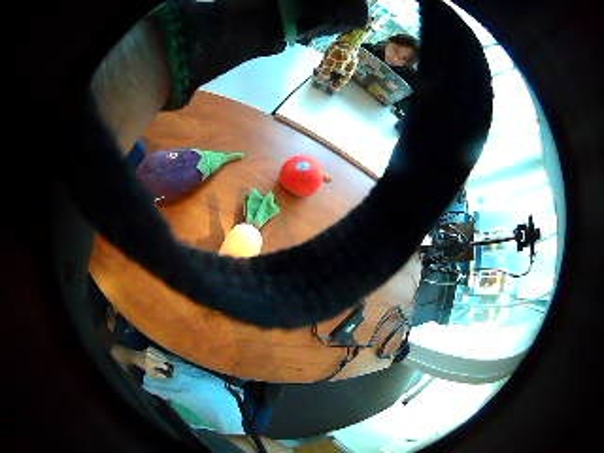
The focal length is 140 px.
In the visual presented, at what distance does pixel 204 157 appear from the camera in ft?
0.693

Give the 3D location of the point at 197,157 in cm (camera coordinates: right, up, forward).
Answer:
(-19.2, 10.6, 19.8)

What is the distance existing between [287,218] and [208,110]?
14.05 inches

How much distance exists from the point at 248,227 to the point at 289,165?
0.449 feet

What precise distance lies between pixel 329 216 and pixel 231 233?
219 millimetres

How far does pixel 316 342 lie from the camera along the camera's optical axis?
26.8cm

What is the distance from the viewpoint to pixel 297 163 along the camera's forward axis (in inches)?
9.94

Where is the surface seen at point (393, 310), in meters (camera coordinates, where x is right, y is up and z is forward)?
(0.293, -0.313, 0.377)

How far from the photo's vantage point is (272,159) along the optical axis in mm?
309

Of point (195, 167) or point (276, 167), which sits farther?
point (276, 167)

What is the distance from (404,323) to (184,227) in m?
0.736

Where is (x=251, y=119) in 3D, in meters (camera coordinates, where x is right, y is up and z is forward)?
(-0.141, 0.254, 0.306)

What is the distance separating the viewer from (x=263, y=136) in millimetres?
310

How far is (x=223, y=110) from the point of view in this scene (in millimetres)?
279

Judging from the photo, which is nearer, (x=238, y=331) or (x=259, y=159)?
(x=238, y=331)

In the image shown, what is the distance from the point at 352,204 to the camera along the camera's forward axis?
1.225 feet

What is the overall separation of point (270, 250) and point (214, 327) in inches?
7.84

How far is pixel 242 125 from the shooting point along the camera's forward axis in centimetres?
29.4

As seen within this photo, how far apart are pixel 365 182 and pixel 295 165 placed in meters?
0.256

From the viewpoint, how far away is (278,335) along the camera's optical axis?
24.2cm

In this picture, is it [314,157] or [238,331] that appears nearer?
[238,331]
